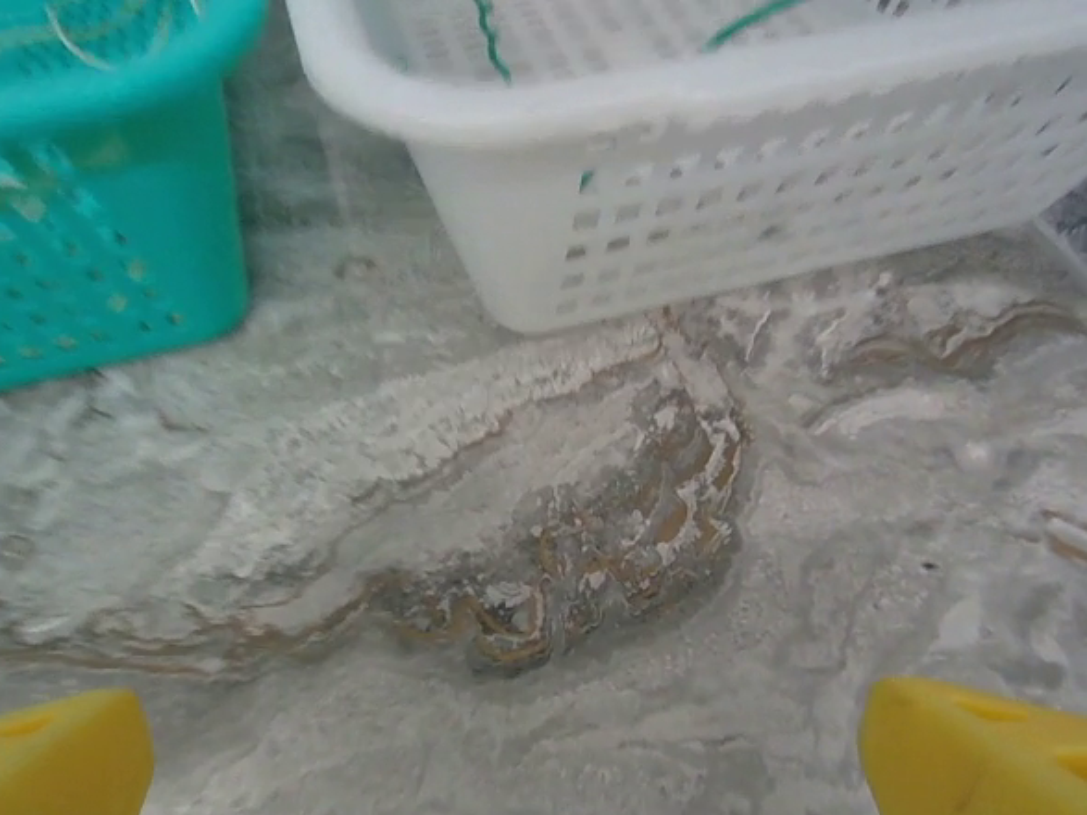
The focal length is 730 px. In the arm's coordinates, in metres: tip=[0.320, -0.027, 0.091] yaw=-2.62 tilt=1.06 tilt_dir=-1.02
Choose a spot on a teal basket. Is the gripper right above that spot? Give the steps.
Teal basket: at (69, 241)
Where the gripper would land: (521, 814)
Error right in the image: about -0.101 m
Error up in the image: about 0.112 m
Image right, in the arm's axes = (cos(yaw), sin(yaw)) = (cos(-2.62), sin(-2.62)) = (-0.867, -0.498)
Image up, in the arm's axes = (-sin(yaw), cos(yaw)) = (0.498, -0.867)
Move = error right * image right + error up * image up = -0.101 * (-0.867, -0.498) + 0.112 * (0.498, -0.867) = (0.143, -0.047) m
New position = tip + move = (0.320, -0.027) + (0.143, -0.047) = (0.463, -0.074) m
Length of the move = sqrt(0.143^2 + (-0.047)^2) = 0.151 m
Lined up (within 0.02 m)? 0.151 >= 0.02, so no
